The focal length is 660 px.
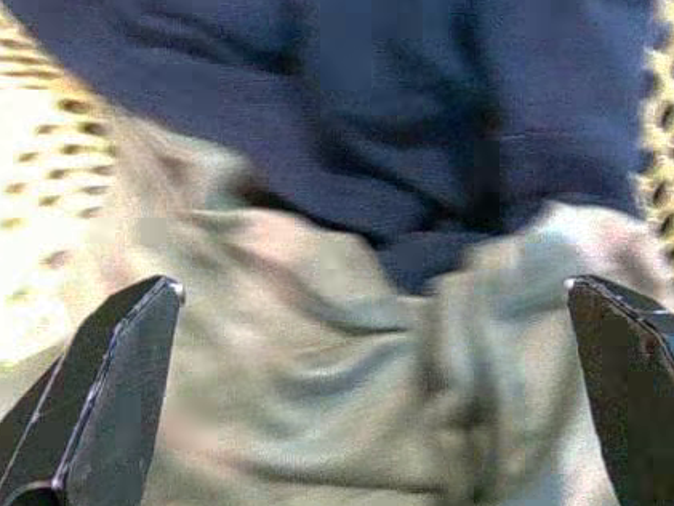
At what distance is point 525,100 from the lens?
0.512 feet

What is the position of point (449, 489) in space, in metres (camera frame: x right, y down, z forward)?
(0.024, 0.050, 0.141)

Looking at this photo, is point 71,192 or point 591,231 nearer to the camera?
point 591,231

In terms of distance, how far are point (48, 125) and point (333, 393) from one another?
0.142 metres

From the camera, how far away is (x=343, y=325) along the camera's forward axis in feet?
0.520

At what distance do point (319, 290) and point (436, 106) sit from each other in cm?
5.5

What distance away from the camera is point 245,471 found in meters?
0.147

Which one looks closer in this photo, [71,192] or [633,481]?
[633,481]

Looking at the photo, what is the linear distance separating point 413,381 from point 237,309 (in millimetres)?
47

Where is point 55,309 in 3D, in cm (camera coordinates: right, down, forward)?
(-8.8, 1.8, 20.4)

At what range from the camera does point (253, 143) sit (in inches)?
7.19

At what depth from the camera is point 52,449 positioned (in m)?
0.069

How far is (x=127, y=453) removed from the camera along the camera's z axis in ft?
0.275

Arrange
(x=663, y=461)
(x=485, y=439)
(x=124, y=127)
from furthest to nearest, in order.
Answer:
(x=124, y=127) > (x=485, y=439) > (x=663, y=461)

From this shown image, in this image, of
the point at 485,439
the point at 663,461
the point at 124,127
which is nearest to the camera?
the point at 663,461

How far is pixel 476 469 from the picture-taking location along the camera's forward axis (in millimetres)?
141

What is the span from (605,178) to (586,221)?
0.013 m

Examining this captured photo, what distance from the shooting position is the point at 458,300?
0.497ft

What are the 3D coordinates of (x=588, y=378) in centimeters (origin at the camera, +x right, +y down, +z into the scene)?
(4.0, 2.0, 10.5)

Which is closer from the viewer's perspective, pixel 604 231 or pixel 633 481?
pixel 633 481

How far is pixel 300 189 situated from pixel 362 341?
0.046 m

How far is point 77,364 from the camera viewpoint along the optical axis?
0.079 metres

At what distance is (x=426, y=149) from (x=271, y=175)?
0.042 metres
